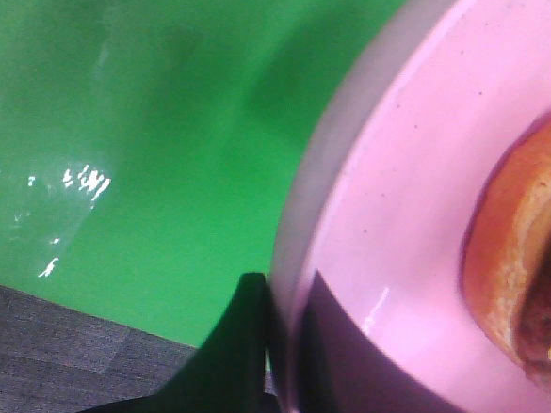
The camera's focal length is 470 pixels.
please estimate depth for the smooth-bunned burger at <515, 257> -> 0.150 meters.
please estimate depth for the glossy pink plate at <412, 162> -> 0.133 meters.
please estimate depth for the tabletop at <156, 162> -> 0.212 meters.
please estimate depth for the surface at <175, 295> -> 0.244 meters.
